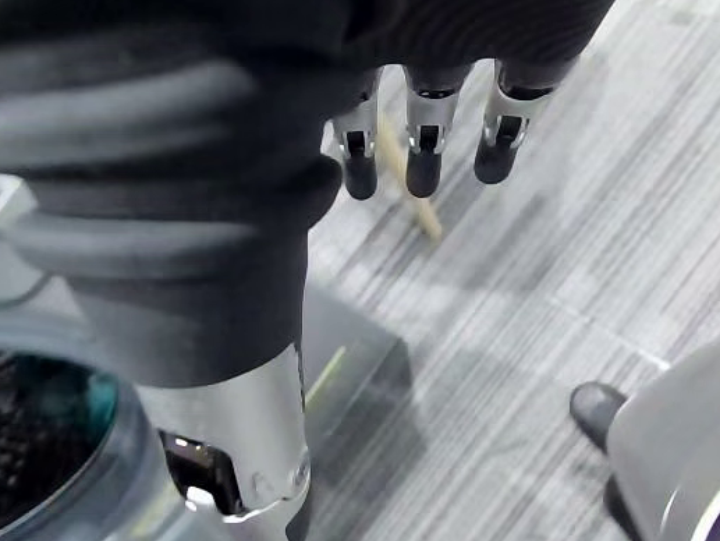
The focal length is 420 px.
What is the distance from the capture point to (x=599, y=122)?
0.646 metres

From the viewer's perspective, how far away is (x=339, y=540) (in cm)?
60.3

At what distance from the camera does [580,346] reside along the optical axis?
1.811 ft

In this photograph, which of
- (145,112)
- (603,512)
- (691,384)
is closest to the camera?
(145,112)

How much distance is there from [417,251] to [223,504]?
25.96 inches

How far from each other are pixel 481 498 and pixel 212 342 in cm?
59.7

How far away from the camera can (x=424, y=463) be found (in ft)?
1.929

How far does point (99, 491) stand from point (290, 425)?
0.491m

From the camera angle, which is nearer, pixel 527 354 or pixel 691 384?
pixel 691 384

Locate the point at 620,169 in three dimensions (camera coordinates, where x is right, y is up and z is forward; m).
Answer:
(0.377, 0.146, 0.608)

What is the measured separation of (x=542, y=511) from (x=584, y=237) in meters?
0.368

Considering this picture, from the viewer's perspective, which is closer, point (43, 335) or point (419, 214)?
point (43, 335)

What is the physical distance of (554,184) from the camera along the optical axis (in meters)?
0.642

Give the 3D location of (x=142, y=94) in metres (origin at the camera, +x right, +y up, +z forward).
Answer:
(-0.020, 0.016, 0.040)

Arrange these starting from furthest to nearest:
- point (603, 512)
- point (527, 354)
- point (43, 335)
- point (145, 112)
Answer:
point (527, 354)
point (603, 512)
point (43, 335)
point (145, 112)

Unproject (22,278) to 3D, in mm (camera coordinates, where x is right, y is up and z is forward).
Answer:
(-201, -5, 259)

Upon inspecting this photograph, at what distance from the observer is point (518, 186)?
2.190 ft

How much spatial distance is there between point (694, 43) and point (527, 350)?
52.5 centimetres

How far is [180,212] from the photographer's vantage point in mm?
46

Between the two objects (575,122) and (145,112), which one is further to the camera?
(575,122)

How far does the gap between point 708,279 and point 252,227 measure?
2.129ft

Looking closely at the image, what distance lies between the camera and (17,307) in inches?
10.46

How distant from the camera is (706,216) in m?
0.540
